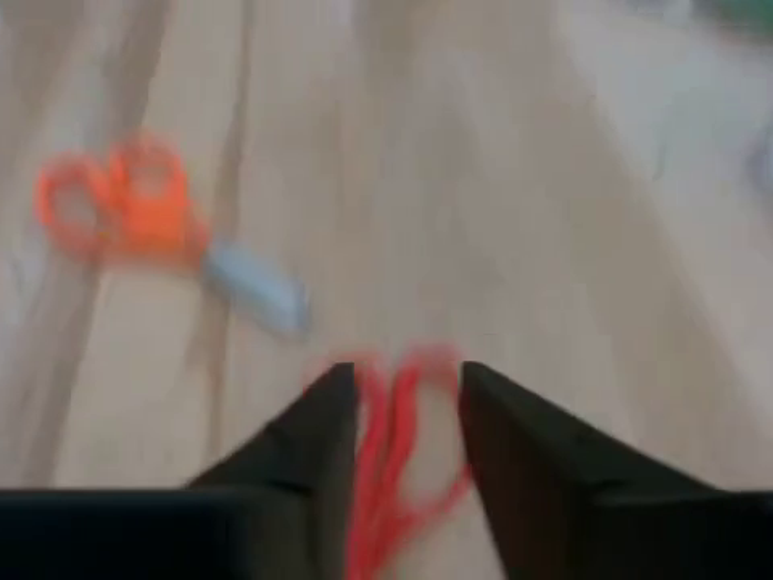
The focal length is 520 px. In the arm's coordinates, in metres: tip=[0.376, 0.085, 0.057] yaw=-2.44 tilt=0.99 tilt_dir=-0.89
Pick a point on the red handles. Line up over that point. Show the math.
Red handles: pixel (393, 443)
Where the gripper would land: (383, 476)
Gap right in the picture ≈ 0.003 m
Gap up in the picture ≈ 0.010 m
Picture right, in the arm's axes = (cos(yaw), sin(yaw)) = (cos(-2.44), sin(-2.44)) = (-0.764, -0.645)
Picture up, in the arm's axes = (-sin(yaw), cos(yaw)) = (0.645, -0.764)
Move = gap right × picture right + gap up × picture up = 0.003 × (-0.764, -0.645) + 0.010 × (0.645, -0.764) = (0.004, -0.010) m
Target = tip + move = (0.376, 0.085) + (0.004, -0.010) = (0.380, 0.075) m
Distance to move = √(0.004² + (-0.010)²) = 0.011 m
Lined up before the move (within 0.02 m)? 0.011 < 0.02, so yes
